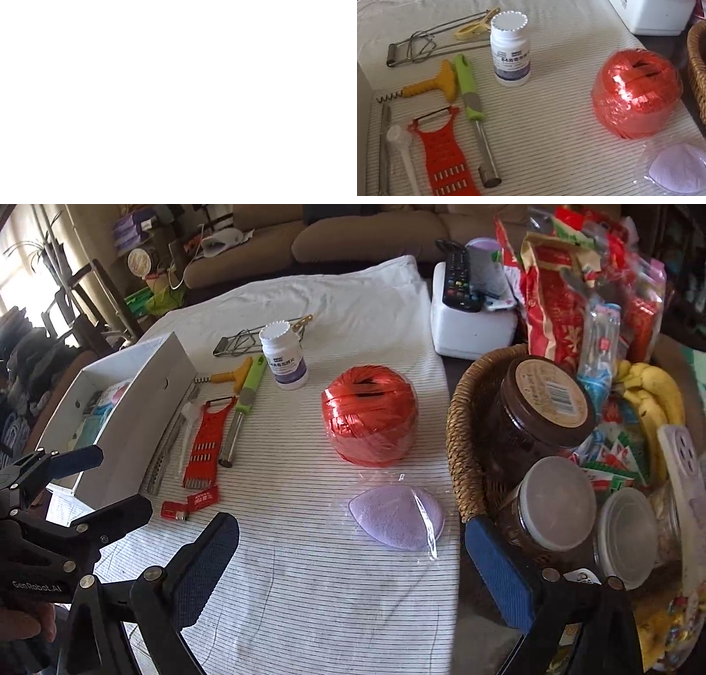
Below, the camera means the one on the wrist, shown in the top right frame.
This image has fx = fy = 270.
**Checking: how far is the white case at (648, 5) from my camera right now?
A. 37 cm B. 22 cm**
A.

**How wide does the white pill bottle at (510, 48) measure?
A. 3 cm B. 2 cm C. 1 cm D. 5 cm**
D.

**Quick check: how far is the yellow corkscrew at (432, 84) from the white case at (648, 5)?
A. 53 cm B. 34 cm**
B.

**Range to the white pill bottle at (510, 48)?
A. 30 cm B. 16 cm C. 56 cm D. 8 cm**
A.

**what is distance of the yellow corkscrew at (432, 84) to the camera
A. 10 cm B. 34 cm C. 18 cm D. 5 cm**
B.

